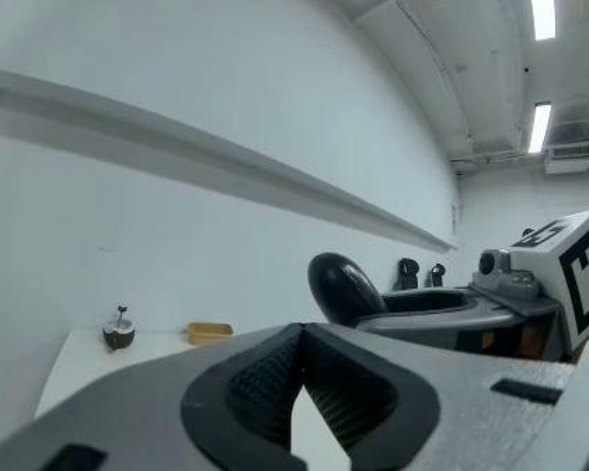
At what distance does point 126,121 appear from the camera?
0.579 m

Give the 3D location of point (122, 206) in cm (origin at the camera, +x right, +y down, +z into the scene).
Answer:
(-60.4, -9.2, 62.5)

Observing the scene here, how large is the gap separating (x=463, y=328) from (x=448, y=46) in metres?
3.057

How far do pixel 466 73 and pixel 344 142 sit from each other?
8.008 feet

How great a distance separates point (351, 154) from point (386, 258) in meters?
1.035

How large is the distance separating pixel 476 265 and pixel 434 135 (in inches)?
112.59

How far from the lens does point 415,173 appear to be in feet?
6.674

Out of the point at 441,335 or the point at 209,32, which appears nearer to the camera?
the point at 441,335

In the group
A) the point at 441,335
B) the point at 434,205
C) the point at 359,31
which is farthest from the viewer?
the point at 434,205

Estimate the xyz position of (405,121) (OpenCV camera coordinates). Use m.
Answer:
(1.219, -1.239, 1.954)

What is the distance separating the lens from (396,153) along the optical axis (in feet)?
5.610

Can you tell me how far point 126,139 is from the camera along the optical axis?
1.999 ft

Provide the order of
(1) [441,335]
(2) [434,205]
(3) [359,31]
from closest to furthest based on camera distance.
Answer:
(1) [441,335], (3) [359,31], (2) [434,205]

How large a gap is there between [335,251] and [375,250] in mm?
508

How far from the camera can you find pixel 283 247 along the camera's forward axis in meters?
1.079

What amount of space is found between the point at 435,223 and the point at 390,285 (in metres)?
1.315

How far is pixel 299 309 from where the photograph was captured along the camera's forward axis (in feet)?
3.795

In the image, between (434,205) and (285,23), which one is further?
(434,205)

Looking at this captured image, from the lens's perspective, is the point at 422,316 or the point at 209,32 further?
the point at 209,32

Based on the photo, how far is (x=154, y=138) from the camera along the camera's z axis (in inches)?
26.49

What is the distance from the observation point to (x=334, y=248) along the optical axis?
1.348m

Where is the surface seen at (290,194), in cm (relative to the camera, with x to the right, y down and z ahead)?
(-1.9, -22.0, 110.8)

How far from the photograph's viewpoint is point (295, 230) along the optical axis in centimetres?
112.7
